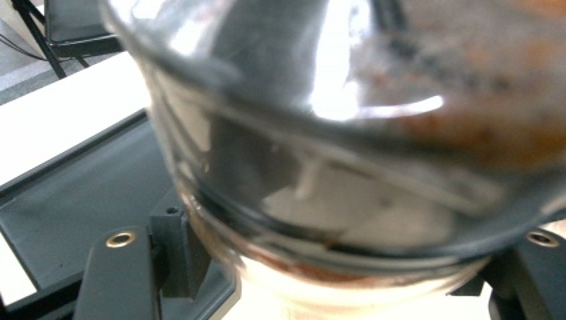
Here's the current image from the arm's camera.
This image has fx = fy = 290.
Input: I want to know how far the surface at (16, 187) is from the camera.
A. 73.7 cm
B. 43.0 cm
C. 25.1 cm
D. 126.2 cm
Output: C.
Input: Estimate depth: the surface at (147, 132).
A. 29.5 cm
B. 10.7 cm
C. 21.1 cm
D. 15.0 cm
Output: A.
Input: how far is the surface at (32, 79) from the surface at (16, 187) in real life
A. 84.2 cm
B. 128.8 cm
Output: B.
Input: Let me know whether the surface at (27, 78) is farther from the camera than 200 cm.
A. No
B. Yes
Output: A.
